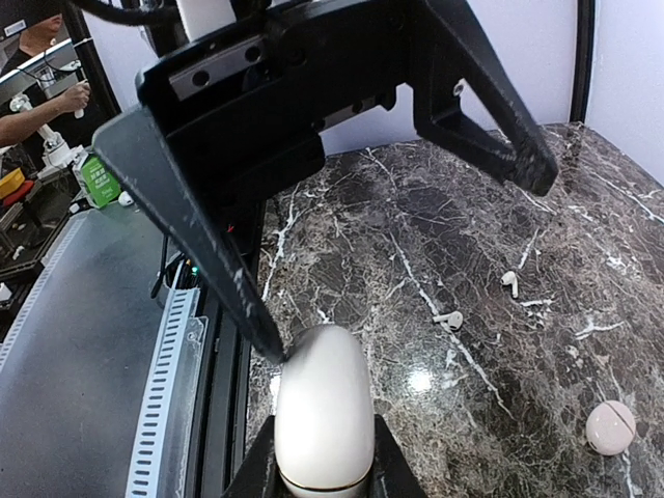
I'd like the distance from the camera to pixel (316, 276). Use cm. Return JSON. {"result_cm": 43.6}
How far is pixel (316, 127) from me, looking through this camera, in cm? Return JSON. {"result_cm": 14.5}
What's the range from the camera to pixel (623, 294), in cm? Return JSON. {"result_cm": 31.1}
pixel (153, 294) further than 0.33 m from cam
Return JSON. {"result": true}
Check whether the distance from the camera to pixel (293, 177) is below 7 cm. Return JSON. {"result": false}
